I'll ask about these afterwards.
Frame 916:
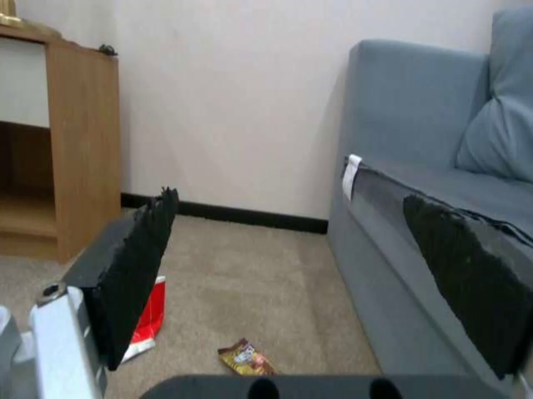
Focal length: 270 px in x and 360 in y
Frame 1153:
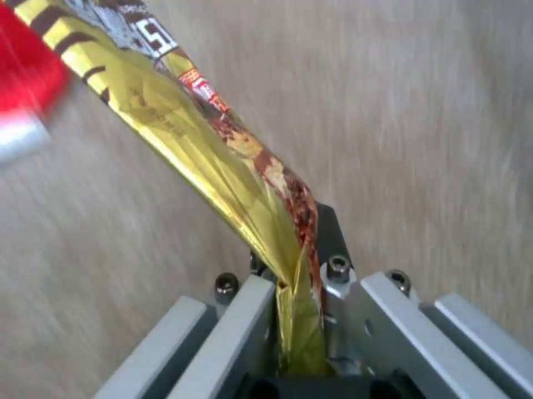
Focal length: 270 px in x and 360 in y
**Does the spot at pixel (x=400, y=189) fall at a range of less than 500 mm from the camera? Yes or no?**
yes

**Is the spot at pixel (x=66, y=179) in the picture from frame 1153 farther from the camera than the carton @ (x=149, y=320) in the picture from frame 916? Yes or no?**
no

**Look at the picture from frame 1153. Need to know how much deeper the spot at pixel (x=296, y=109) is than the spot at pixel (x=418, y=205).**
46 mm

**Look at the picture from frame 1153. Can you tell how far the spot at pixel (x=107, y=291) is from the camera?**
176 mm

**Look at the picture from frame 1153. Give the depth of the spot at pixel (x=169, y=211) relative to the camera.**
205 mm

